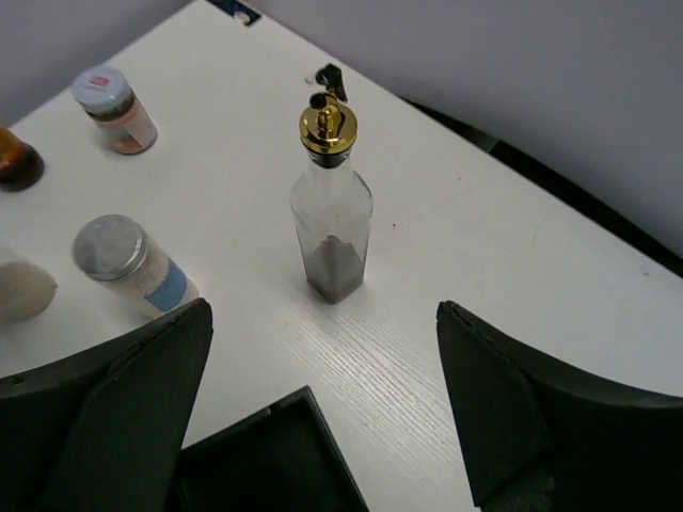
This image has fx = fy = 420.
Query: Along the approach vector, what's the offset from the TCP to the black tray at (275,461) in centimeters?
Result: 2.6 cm more.
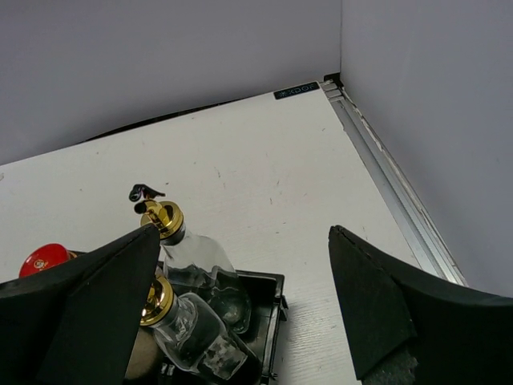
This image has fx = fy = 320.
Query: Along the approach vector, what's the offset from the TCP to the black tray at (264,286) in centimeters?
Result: 9.2 cm more.
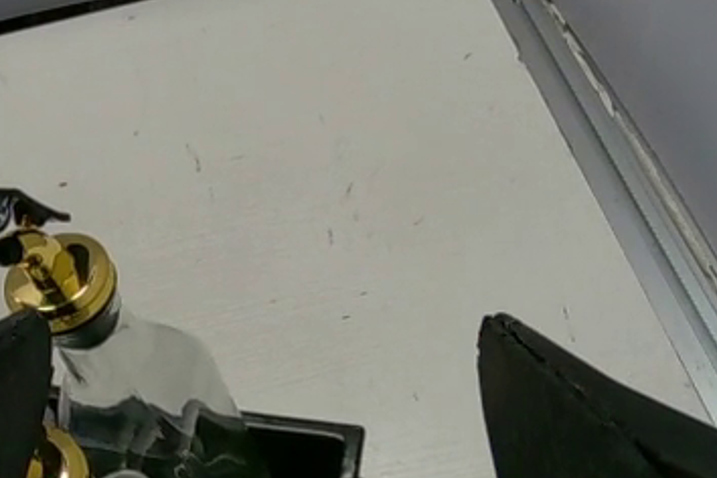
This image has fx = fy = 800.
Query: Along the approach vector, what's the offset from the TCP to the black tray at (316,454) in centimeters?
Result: 9.6 cm more.
